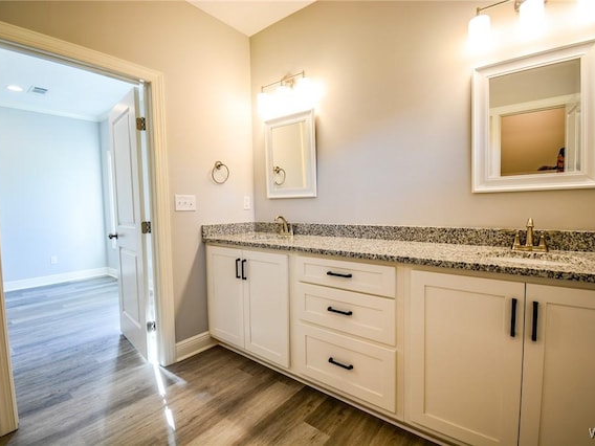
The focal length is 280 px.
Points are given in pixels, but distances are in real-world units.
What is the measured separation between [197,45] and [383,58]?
55.8 inches

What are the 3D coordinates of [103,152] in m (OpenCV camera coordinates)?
(-3.23, -1.18, 4.71)

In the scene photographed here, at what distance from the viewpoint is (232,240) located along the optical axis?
79.7 inches

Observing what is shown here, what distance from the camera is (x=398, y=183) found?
179cm

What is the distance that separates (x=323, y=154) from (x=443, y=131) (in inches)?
33.1

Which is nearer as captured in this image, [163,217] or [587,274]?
[587,274]

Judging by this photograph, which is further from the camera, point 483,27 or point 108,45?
point 108,45

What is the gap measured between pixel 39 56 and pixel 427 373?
2538 millimetres

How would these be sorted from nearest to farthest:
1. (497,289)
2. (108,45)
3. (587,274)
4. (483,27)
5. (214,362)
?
(587,274), (497,289), (483,27), (108,45), (214,362)

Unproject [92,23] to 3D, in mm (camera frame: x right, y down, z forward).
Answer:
(-1194, -1166, 1649)

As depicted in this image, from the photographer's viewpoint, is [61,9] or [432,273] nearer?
[432,273]

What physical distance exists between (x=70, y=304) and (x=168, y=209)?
2.49m

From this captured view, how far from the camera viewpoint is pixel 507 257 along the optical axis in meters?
1.26

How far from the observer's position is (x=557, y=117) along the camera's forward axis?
1.32 meters

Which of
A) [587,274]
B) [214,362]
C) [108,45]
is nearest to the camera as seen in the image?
[587,274]

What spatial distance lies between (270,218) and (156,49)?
1482 millimetres

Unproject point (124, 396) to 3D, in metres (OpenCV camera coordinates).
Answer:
(-1.04, 1.04, 1.69)

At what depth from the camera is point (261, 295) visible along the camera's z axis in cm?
186

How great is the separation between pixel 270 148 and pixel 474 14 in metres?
1.60

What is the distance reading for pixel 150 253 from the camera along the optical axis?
2.02m

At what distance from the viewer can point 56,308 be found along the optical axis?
3234 millimetres

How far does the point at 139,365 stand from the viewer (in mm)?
2023

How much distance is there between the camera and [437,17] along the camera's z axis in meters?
1.60
